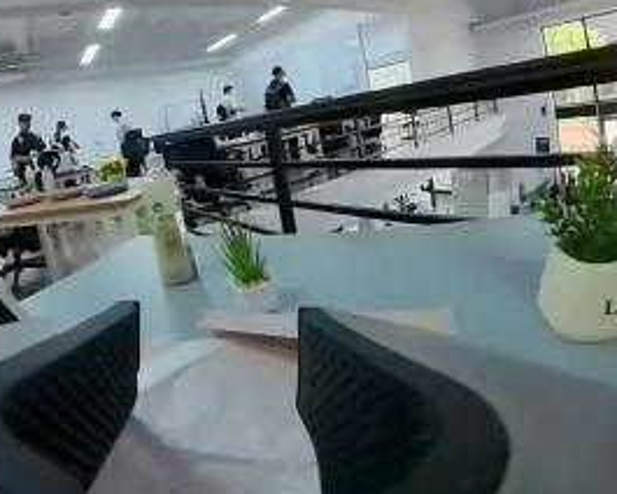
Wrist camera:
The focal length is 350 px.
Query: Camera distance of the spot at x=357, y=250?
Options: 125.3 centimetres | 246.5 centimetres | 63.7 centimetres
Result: 63.7 centimetres
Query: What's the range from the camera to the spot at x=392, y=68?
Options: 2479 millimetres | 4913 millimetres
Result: 4913 millimetres
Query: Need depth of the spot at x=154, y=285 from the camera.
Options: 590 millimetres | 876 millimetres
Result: 590 millimetres
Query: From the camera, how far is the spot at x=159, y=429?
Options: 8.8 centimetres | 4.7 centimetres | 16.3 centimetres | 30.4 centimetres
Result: 30.4 centimetres
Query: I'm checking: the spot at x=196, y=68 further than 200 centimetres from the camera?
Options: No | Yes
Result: Yes
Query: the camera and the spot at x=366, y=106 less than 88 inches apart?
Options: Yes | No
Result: Yes
